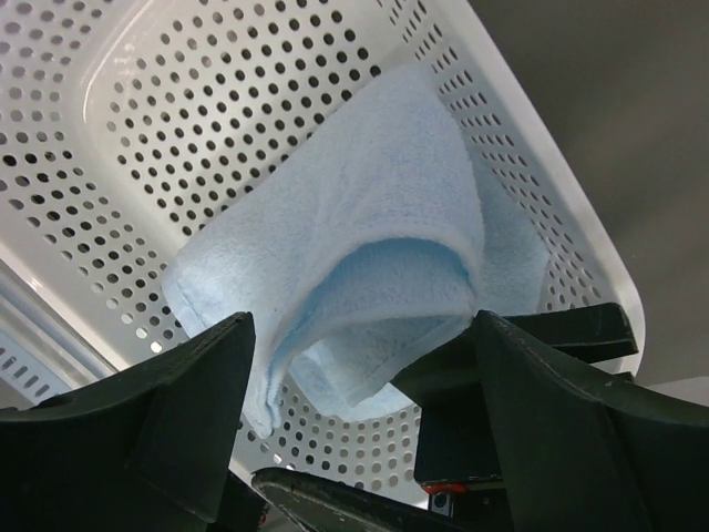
Q: fingertips to the blue towel located at (330,272), forward component along the tool axis only? Tell me briefly.
A: About 0.7 inches.
Q: How far ahead of the fingertips, along the approach axis, is the white basket located at (149,111)? Tell me briefly.
A: 6.2 inches.
Q: The blue towel located at (330,272): left or right of the hand? Tell me briefly.
A: Left, judging by the image.
Q: You're trying to reach the white basket located at (149,111). Move left or right? Tell me briefly.
A: Left, as far as I can tell.
